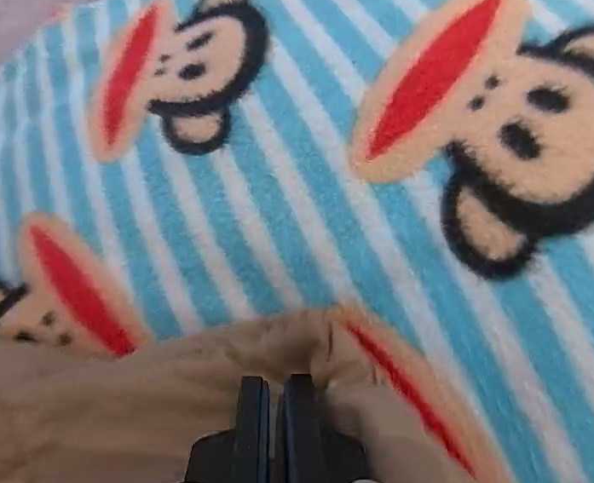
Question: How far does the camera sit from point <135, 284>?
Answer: 0.150 metres.

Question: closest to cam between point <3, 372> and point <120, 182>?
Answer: Point <3, 372>.

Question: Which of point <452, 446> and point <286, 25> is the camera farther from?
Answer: Point <286, 25>.

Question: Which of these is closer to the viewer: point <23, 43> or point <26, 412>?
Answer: Point <26, 412>.

